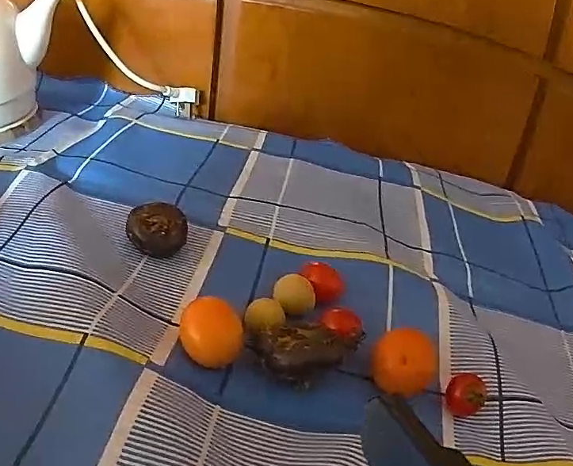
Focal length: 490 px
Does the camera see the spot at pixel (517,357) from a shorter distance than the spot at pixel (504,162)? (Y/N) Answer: Y.
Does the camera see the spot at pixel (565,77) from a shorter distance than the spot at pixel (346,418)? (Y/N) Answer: N.
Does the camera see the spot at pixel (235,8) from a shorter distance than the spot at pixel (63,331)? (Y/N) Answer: N.
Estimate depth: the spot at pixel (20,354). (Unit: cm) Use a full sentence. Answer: Along the camera's viewing axis, the spot at pixel (20,354) is 22.3 cm out.
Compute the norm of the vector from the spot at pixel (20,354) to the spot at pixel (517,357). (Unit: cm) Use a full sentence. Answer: A string stretched from the spot at pixel (20,354) to the spot at pixel (517,357) would measure 32.4 cm.
